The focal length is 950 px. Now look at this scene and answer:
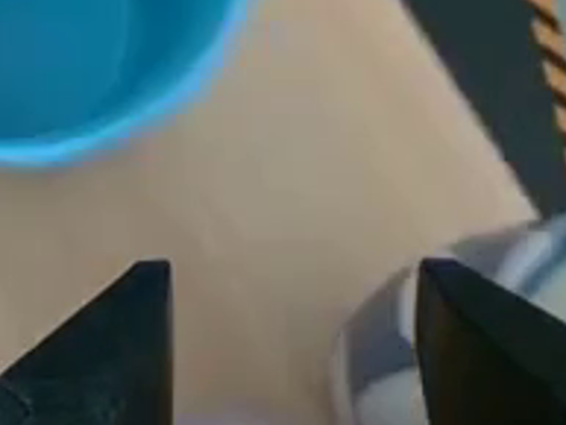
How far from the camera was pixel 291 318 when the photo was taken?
0.258 meters

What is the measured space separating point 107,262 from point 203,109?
48 millimetres

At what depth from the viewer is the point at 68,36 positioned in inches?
9.37

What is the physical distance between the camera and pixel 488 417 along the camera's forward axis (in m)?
0.088

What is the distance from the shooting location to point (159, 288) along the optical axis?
9.6cm

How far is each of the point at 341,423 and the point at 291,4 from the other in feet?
0.370

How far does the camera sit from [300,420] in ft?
0.842

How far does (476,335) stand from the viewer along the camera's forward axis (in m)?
0.088

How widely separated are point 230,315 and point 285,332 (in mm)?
16

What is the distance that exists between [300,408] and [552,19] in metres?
1.255

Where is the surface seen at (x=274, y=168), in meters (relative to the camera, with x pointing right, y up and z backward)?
(-0.003, 0.012, -0.259)

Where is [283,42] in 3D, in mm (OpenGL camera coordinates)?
(0, 47, -261)

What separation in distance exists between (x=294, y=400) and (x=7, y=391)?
18.8 cm

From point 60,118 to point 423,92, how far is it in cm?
10.2

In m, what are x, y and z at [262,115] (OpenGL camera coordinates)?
(-0.006, 0.027, -0.258)

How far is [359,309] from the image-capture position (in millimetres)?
244

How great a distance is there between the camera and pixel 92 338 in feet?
0.274

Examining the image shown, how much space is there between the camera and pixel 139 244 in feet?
0.814
